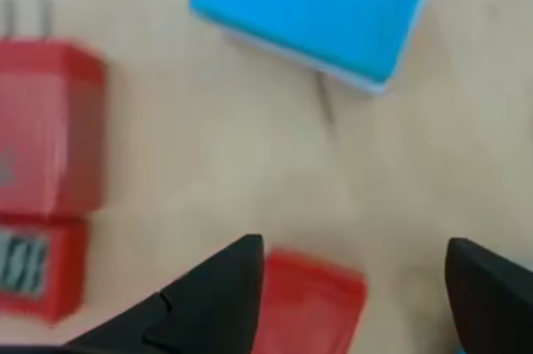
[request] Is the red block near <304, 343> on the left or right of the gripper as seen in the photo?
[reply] Left.
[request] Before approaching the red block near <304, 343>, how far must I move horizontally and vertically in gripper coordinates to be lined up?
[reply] Left by 1.2 centimetres; down by 4.6 centimetres.
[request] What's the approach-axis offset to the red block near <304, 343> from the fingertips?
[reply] 2.5 centimetres.
